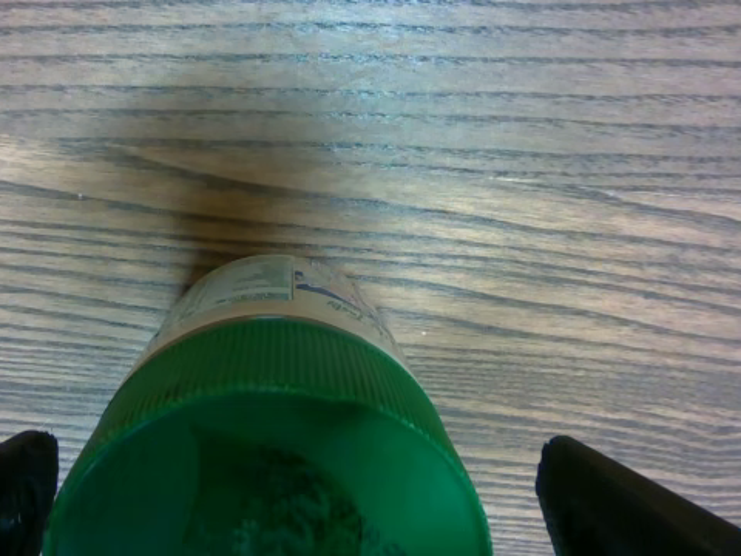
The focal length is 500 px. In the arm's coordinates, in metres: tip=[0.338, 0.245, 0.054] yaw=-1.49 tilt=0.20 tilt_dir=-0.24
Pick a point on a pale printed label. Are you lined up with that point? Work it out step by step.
Pale printed label: pixel (266, 286)
Where the gripper would land: (289, 344)
Error right in the image ≈ -0.006 m
Error up in the image ≈ 0.028 m
Image right, in the arm's axes = (cos(yaw), sin(yaw)) = (cos(-1.49), sin(-1.49)) = (0.081, -0.997)
Image up, in the arm's axes = (-sin(yaw), cos(yaw)) = (0.997, 0.081)
Move = error right × image right + error up × image up = -0.006 × (0.081, -0.997) + 0.028 × (0.997, 0.081) = (0.027, 0.008) m
Goal = tip + move = (0.338, 0.245) + (0.027, 0.008) = (0.365, 0.253) m
Distance to move = √(0.027² + 0.008²) = 0.028 m
Lined up (within 0.02 m)? 0.028 ≥ 0.02, so no
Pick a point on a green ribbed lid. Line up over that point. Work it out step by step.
Green ribbed lid: pixel (269, 448)
Where the gripper would land: (289, 344)
Error right in the image ≈ -0.006 m
Error up in the image ≈ 0.017 m, ignoring height (the point only appears below the landing spot because of the viewpoint)
Image right, in the arm's axes = (cos(yaw), sin(yaw)) = (cos(-1.49), sin(-1.49)) = (0.081, -0.997)
Image up, in the arm's axes = (-sin(yaw), cos(yaw)) = (0.997, 0.081)
Move = error right × image right + error up × image up = -0.006 × (0.081, -0.997) + 0.017 × (0.997, 0.081) = (0.016, 0.007) m
Goal = tip + move = (0.338, 0.245) + (0.016, 0.007) = (0.354, 0.252) m
Distance to move = √(0.016² + 0.007²) = 0.017 m
Lined up before the move (within 0.02 m)? 0.017 < 0.02, so yes
